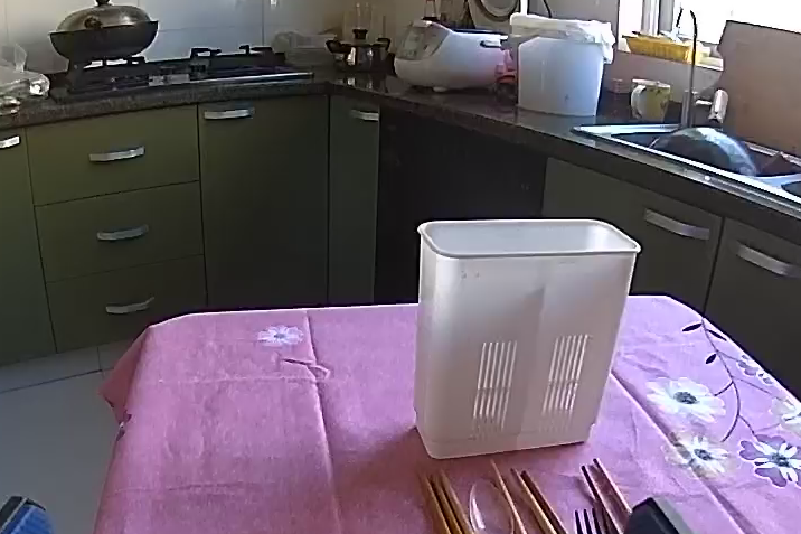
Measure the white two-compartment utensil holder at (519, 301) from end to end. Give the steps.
Physical span ~ 16.4 cm
Edge pixels: (524, 447), (529, 219)
Span in the image = sqrt((529 - 524)**2 + (447 - 219)**2) = 228 px
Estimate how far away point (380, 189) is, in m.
1.80
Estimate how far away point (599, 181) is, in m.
1.13
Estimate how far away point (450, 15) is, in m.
2.06
